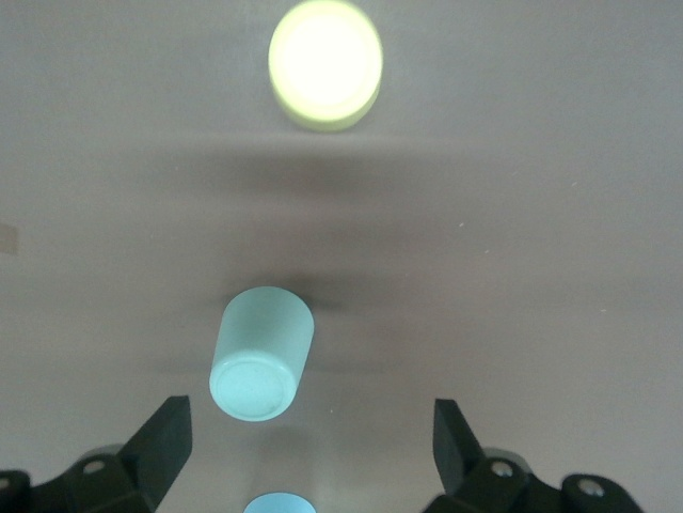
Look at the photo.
which nearer the point at (308, 117) vs the point at (170, 66): the point at (308, 117)
the point at (445, 446) observed depth: 13.0 centimeters
farther item, the point at (585, 36) vs the point at (242, 476): the point at (242, 476)
3D dist the point at (242, 476) to the point at (308, 117): 34.7 centimeters
range to the point at (68, 46): 26.6 centimeters
camera depth of the point at (344, 252): 32.4 centimeters
